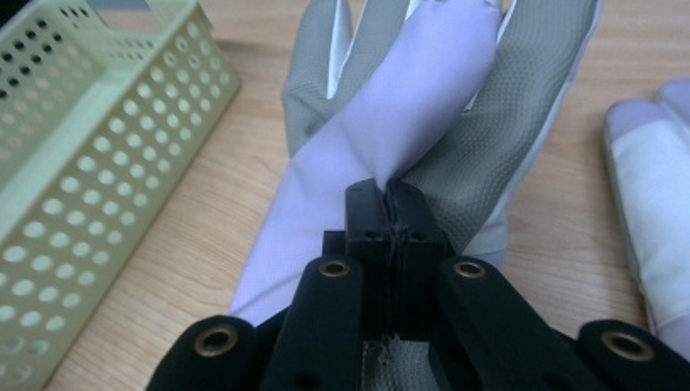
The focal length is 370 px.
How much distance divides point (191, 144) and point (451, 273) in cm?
26.6

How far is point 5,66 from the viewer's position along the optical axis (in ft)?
1.079

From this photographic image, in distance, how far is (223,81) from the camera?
305 millimetres

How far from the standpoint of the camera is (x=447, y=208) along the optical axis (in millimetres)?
114

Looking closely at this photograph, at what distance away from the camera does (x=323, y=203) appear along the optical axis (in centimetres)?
12.0

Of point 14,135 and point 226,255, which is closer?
point 226,255

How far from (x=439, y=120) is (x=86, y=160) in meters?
0.214

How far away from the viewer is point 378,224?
0.273 feet

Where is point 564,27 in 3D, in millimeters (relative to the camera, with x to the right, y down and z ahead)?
(67, -52, 112)

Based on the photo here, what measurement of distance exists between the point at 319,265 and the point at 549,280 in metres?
0.159

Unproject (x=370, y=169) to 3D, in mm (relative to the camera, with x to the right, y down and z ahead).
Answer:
(8, -8, 115)

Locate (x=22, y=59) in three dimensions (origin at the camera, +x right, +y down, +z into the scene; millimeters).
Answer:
(-300, -127, 338)

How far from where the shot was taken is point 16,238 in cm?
19.2

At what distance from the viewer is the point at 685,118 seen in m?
0.177

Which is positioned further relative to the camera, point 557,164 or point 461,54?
point 557,164

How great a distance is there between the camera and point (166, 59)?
0.250 metres

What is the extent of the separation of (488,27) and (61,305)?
0.894 ft

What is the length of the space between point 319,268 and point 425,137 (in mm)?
56

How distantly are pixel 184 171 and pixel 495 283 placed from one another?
0.273 metres

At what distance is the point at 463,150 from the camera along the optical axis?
122 mm

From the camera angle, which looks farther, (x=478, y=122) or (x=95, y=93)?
(x=95, y=93)

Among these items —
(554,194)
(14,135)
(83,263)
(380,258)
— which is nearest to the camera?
(380,258)

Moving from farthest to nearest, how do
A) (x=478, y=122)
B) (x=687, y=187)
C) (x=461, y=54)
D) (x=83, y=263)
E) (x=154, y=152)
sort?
(x=154, y=152) → (x=83, y=263) → (x=687, y=187) → (x=478, y=122) → (x=461, y=54)
